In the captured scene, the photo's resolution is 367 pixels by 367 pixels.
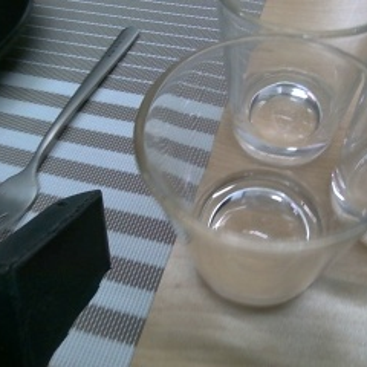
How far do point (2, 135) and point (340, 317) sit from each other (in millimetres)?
209

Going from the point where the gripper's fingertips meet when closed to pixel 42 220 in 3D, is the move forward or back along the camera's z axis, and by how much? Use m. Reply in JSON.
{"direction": "back", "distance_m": 0.034}

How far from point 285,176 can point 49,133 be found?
0.137 m

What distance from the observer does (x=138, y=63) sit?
0.767ft

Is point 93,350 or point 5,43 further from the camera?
point 5,43

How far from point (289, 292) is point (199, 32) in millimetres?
195

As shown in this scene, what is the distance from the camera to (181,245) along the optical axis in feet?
0.530

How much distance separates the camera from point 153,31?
0.824 ft

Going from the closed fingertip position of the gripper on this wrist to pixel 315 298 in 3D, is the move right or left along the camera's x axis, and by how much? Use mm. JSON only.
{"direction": "right", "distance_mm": 32}

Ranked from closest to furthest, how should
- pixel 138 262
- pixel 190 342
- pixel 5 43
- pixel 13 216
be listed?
1. pixel 190 342
2. pixel 138 262
3. pixel 13 216
4. pixel 5 43

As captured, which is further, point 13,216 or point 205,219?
point 13,216

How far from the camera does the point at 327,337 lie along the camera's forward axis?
13.0 cm

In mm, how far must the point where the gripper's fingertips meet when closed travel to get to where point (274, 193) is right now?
58

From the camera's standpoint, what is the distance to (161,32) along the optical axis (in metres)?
0.249

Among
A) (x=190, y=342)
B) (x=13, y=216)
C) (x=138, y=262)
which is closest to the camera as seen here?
(x=190, y=342)

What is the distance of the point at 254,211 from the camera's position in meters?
0.161

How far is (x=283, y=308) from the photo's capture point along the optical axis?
0.139 m

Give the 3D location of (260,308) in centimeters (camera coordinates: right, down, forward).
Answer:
(3.4, 5.4, 14.1)

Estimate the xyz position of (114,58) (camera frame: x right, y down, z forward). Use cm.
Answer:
(-4.7, -8.6, 23.8)

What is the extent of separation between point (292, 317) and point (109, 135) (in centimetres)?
14.0

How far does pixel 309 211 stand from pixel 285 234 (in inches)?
0.66

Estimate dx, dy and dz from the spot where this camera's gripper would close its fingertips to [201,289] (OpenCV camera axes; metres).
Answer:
(-0.017, 0.041, 0.039)

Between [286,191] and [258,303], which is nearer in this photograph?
[258,303]

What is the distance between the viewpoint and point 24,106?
0.739ft

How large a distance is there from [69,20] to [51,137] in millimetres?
119

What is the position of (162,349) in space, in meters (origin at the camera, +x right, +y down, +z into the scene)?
(-0.008, 0.068, 0.139)

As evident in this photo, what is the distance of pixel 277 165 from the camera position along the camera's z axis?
17.0cm
